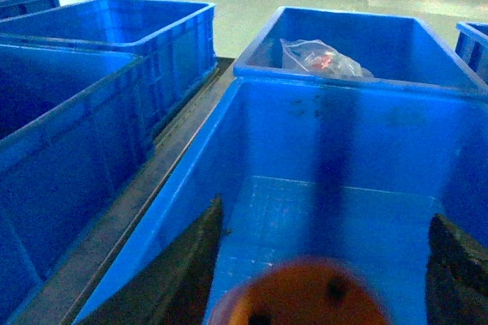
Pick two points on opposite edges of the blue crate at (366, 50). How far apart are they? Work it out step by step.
Actual size ≈ 34.7 cm
Edges: (254, 39), (460, 60)
Size in the image = √((460 - 254)² + (60 - 39)²) = 207 px
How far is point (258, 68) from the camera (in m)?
0.467
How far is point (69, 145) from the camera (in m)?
0.376
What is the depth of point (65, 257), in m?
0.380
